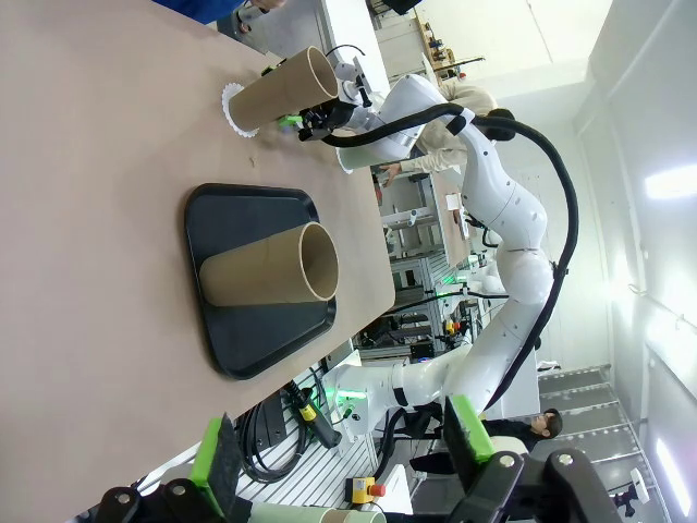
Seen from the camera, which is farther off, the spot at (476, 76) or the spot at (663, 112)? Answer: The spot at (476, 76).
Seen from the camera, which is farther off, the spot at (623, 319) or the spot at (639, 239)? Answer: The spot at (623, 319).
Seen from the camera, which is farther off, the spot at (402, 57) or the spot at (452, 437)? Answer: The spot at (402, 57).
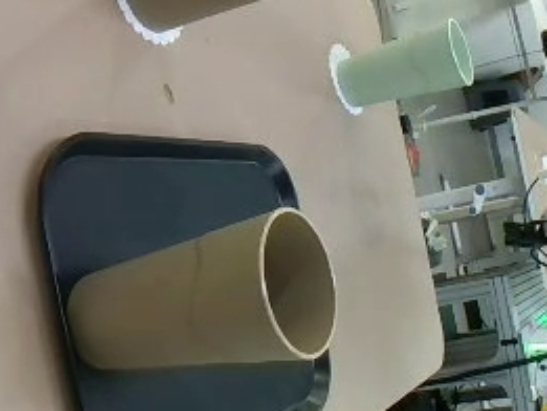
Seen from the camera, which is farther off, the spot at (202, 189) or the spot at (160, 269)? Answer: The spot at (202, 189).
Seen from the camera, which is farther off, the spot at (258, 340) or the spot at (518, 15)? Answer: The spot at (518, 15).
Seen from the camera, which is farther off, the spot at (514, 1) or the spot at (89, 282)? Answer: The spot at (514, 1).
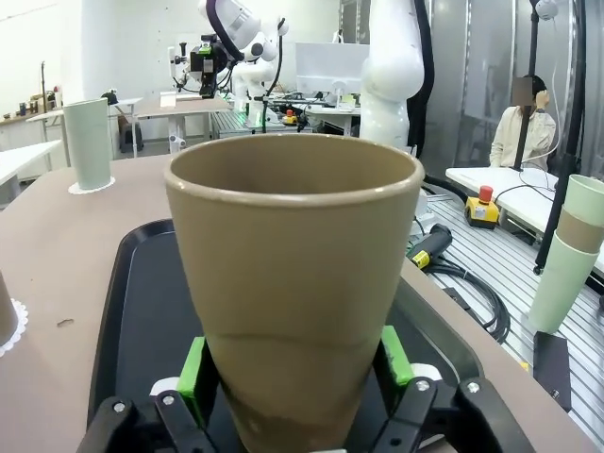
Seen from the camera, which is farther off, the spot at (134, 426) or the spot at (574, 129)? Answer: The spot at (574, 129).
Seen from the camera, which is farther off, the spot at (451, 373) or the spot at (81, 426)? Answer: The spot at (451, 373).
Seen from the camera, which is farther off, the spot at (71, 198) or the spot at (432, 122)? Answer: The spot at (432, 122).
